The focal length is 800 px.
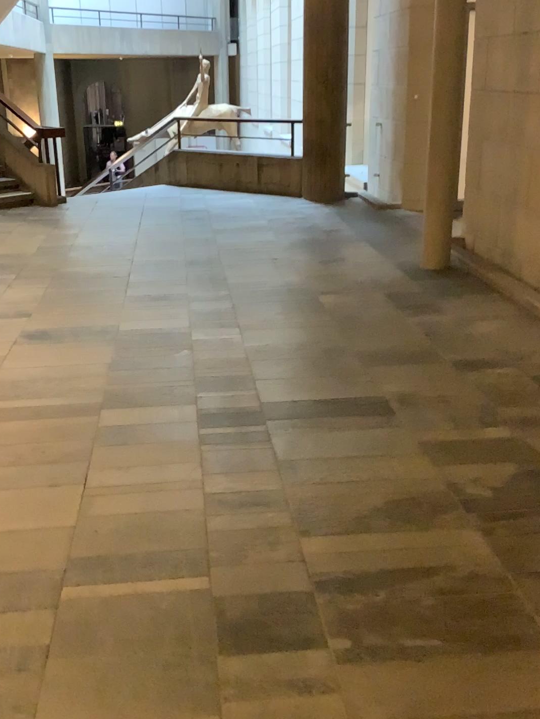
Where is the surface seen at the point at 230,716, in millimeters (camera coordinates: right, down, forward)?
(-95, 858, 1990)

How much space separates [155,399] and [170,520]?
113cm

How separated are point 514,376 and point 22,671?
2845 mm

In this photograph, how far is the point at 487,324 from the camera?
16.1 feet

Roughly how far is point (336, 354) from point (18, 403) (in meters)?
1.71

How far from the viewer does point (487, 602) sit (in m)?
2.43

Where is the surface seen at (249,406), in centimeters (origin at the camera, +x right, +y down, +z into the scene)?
(-10, 22, 382)

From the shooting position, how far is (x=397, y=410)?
3776mm

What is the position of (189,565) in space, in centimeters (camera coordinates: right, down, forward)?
(-26, 66, 260)

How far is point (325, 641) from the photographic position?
7.40 feet

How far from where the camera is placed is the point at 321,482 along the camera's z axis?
313cm

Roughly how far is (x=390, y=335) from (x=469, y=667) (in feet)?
9.03

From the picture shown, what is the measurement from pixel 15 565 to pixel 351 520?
1.14 metres

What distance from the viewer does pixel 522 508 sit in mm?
2920

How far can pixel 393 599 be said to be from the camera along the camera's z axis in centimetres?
243

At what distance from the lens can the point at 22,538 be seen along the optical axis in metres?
2.74

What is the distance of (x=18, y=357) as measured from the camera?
4.46 m
